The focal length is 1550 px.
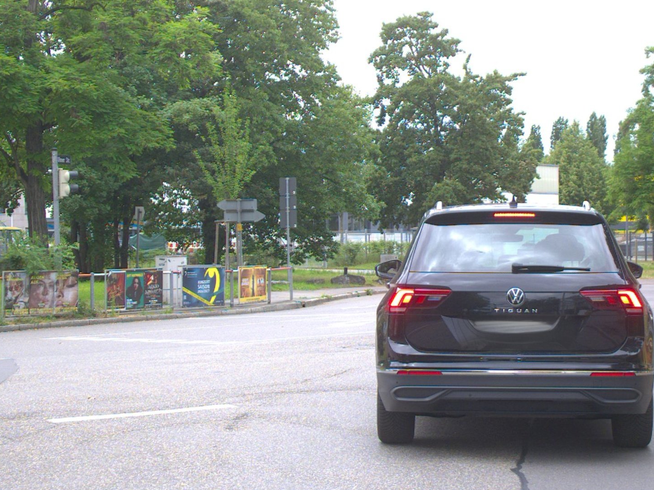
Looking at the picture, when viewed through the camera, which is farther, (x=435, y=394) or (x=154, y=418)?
(x=154, y=418)

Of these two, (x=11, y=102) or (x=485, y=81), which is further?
(x=485, y=81)

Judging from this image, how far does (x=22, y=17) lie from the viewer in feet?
119

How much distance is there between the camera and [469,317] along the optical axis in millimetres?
9509

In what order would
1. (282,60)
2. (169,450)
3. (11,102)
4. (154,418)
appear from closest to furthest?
(169,450) < (154,418) < (11,102) < (282,60)

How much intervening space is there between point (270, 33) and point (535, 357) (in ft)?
157

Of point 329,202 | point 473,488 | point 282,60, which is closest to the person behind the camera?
point 473,488

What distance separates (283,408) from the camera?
12.5 metres

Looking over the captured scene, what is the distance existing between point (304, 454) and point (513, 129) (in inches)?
2387

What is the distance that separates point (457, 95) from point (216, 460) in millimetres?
63549

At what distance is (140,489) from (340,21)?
50.3 m

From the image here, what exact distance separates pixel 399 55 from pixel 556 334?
62.8 meters

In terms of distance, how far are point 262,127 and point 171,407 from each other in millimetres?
38130

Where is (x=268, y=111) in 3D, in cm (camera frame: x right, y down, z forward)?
(-202, -464, 5421)

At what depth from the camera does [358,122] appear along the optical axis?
55.6 meters

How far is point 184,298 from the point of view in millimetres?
38250

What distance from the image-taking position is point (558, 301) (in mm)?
9411

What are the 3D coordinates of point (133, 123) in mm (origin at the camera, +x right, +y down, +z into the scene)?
(-4535, -2834, 36539)

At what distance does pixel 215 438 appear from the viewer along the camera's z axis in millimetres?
10706

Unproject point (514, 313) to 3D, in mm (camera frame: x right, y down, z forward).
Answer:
(1137, 410, 9394)

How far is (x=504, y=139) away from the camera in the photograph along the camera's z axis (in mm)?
68317

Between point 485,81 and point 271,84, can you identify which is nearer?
point 271,84

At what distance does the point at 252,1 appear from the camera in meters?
55.6
